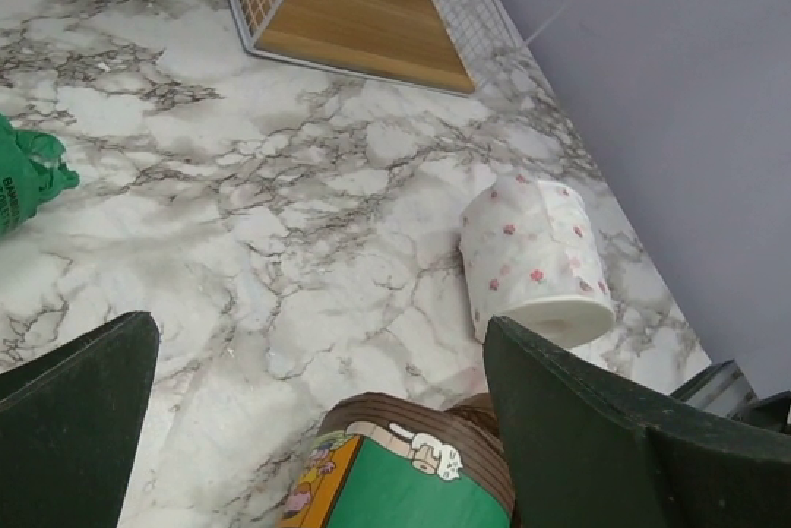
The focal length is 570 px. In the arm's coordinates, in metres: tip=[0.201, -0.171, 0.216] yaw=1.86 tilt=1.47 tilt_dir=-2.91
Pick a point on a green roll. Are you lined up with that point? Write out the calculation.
Green roll: pixel (396, 511)
Where the gripper would land if lowered straight down: (118, 478)
Gap right in the image ≈ 0.108 m
Gap up in the image ≈ -0.019 m
Image right, in the arm's axes = (cos(yaw), sin(yaw)) = (cos(1.86), sin(1.86)) = (-0.285, 0.958)
Image up, in the arm's axes = (-sin(yaw), cos(yaw)) = (-0.958, -0.285)
Move = gap right × image right + gap up × image up = 0.108 × (-0.285, 0.958) + (-0.019) × (-0.958, -0.285) = (-0.013, 0.109) m
Target = tip + move = (0.201, -0.171) + (-0.013, 0.109) = (0.188, -0.062) m
Distance to move = √((-0.013)² + 0.109²) = 0.110 m
Lined up (within 0.02 m)? 0.110 ≥ 0.02, so no
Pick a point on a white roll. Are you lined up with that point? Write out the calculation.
White roll: pixel (532, 265)
Where the gripper would land if lowered straight down: (118, 478)
Gap right in the image ≈ 0.256 m
Gap up in the image ≈ 0.170 m
Image right, in the arm's axes = (cos(yaw), sin(yaw)) = (cos(1.86), sin(1.86)) = (-0.285, 0.958)
Image up, in the arm's axes = (-sin(yaw), cos(yaw)) = (-0.958, -0.285)
Move = gap right × image right + gap up × image up = 0.256 × (-0.285, 0.958) + 0.170 × (-0.958, -0.285) = (-0.236, 0.197) m
Target = tip + move = (0.201, -0.171) + (-0.236, 0.197) = (-0.035, 0.026) m
Distance to move = √((-0.236)² + 0.197²) = 0.307 m
Lined up (within 0.02 m)? 0.307 ≥ 0.02, so no
